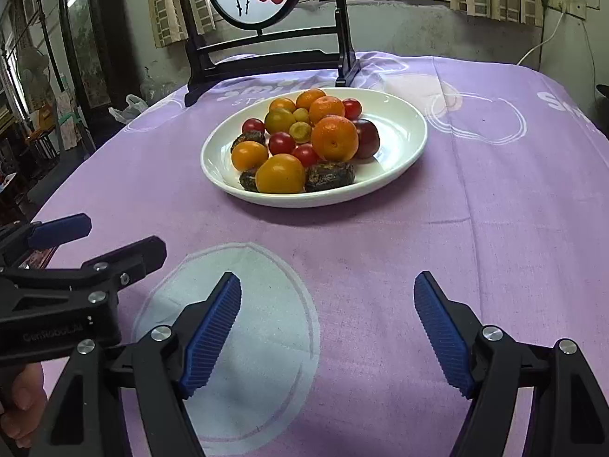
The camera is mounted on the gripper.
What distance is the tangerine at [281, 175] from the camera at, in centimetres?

22.8 centimetres.

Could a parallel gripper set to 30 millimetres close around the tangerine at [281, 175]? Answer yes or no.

No.

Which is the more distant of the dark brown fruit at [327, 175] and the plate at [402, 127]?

The plate.

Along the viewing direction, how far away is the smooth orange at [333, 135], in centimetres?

24.8 centimetres.

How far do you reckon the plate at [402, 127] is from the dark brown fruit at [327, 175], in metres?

0.143 metres.

